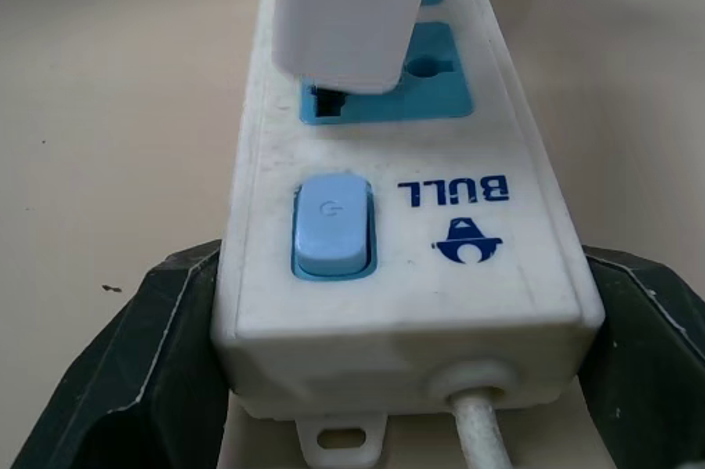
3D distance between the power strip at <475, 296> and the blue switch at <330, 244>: 2.1 cm.
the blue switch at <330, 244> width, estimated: 1.0 cm.
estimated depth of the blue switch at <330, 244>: 7.6 cm.
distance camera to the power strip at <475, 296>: 7.4 cm.
